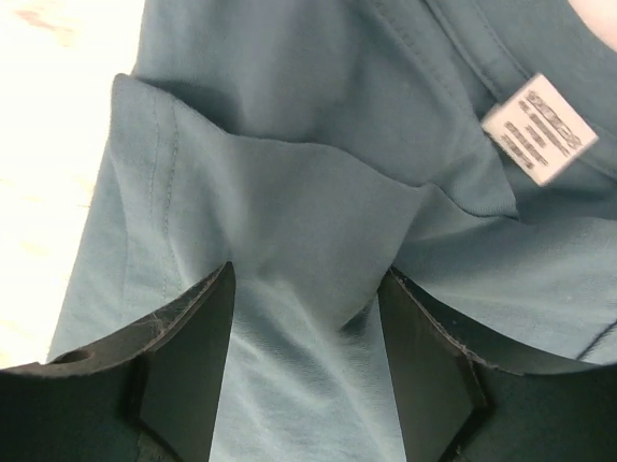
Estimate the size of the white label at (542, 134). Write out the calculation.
Actual span ≈ 2.7 cm
Endpoints: (510, 98), (569, 164)
Span in the image = √((569 - 510)² + (164 - 98)²) = 89 px
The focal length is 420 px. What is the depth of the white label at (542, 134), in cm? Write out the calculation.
Depth = focal length · actual span / span in the image = 420 · 2.7 / 89 = 12.7 cm
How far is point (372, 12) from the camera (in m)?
0.12
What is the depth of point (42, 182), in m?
0.17
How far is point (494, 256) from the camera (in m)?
0.14
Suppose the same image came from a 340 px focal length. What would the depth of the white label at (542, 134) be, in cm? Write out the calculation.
Depth = focal length · actual span / span in the image = 340 · 2.7 / 89 = 10.3 cm
